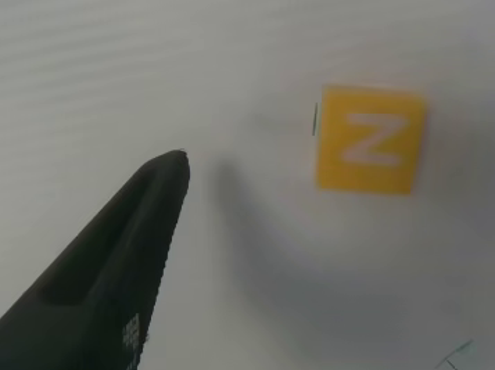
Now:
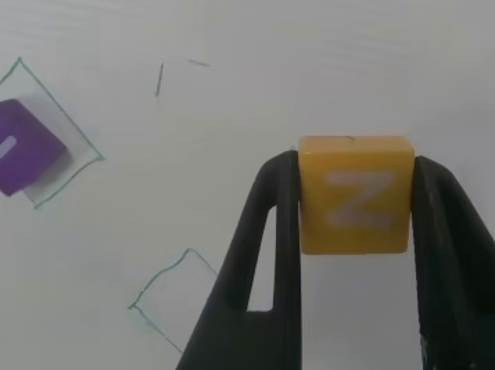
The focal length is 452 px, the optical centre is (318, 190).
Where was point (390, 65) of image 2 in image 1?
[323, 233]
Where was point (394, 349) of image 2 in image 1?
out of view
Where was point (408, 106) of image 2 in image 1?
[361, 266]
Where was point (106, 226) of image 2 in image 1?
out of view
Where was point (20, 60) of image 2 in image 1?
out of view
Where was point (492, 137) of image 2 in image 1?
[477, 266]
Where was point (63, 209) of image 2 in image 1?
out of view
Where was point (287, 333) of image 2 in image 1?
on the gripper
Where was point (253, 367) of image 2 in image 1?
on the gripper
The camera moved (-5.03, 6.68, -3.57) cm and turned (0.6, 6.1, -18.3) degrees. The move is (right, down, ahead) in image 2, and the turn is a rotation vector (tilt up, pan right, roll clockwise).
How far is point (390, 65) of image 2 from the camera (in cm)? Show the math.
Same point in image 1: (323, 233)
Lens distortion: small
With the camera's turn undone = (323, 233) rotated by (-0.6, -6.1, 18.3) degrees = (261, 230)
Shift in y = 230 − 65 = 165 px
Pixels from centre = 230 − 190 = 40 px
Depth = (focal length × move down − pixels from centre × move ahead) ÷ shift = (452 × 6.68 − 40 × (-3.57)) ÷ 165 = (3019.36 − (-142.8)) ÷ 165 = 3162.16 ÷ 165 = 19.2 cm
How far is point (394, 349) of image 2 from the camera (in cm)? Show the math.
Same point in image 1: out of view, so can't triangulate
Depth by eye ≈ 24.2 cm
